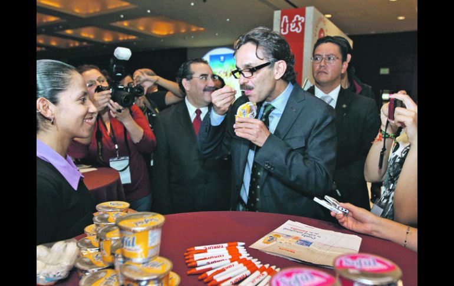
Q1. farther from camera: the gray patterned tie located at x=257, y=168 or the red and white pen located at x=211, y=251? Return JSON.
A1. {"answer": "gray patterned tie"}

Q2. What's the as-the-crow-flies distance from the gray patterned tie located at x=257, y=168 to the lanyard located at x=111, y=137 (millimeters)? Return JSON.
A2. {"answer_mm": 744}

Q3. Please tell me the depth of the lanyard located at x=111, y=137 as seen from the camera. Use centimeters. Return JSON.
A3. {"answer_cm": 184.0}

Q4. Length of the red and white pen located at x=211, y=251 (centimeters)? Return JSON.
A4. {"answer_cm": 12.7}

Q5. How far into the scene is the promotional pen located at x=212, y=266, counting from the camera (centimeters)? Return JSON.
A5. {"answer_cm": 90.6}

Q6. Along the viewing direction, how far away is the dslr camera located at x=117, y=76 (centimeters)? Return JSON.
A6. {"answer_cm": 186.6}

